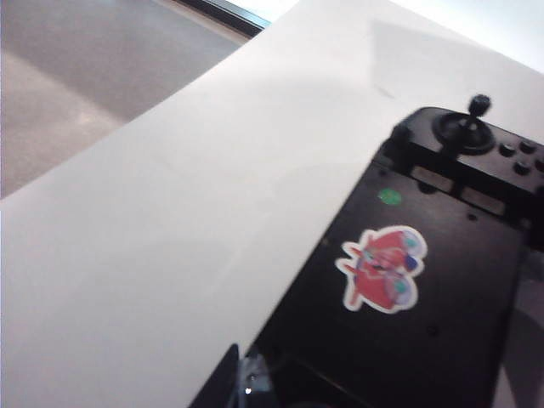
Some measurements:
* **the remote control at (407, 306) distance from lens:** 0.154 m
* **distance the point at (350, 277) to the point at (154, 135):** 0.142 m
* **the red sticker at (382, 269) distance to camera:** 0.163 m
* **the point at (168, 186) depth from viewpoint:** 0.206 m
